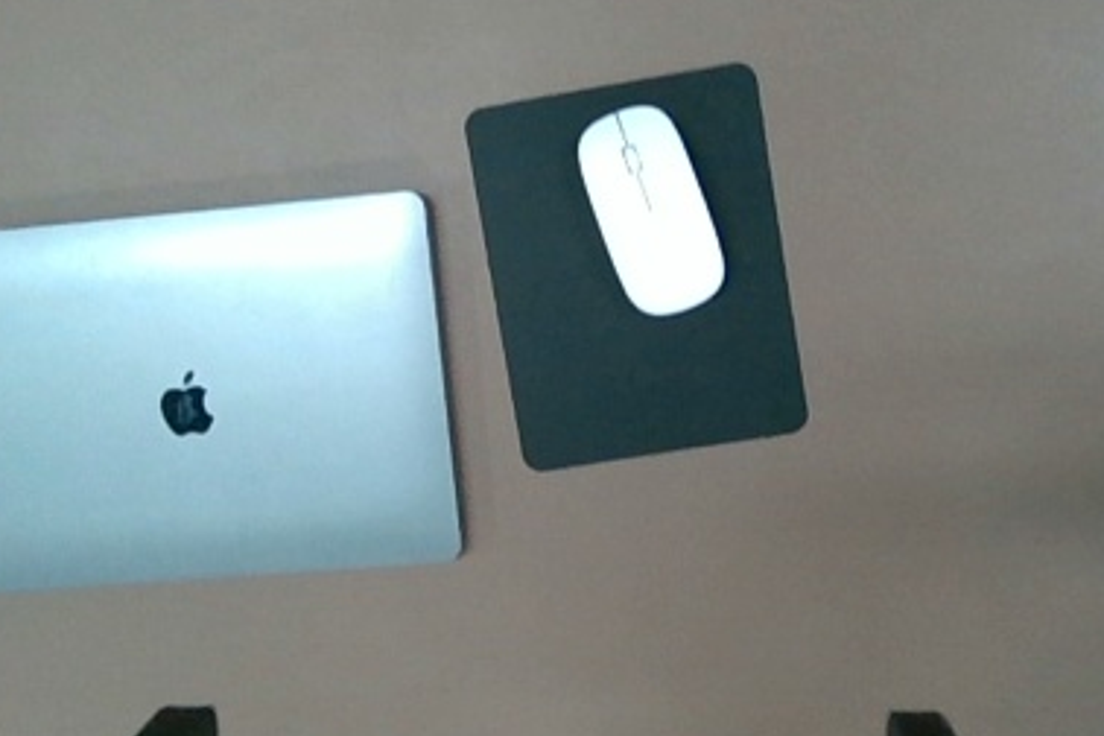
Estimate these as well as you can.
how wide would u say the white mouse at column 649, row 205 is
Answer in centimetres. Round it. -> It measures about 6 centimetres.
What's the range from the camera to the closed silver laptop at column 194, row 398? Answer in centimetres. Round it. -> Depth: 65 centimetres.
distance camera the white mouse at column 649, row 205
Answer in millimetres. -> It's about 609 millimetres away.
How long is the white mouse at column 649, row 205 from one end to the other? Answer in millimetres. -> I'd say 114 millimetres.
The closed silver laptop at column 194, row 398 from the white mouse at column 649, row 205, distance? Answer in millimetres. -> Estimated: 285 millimetres.
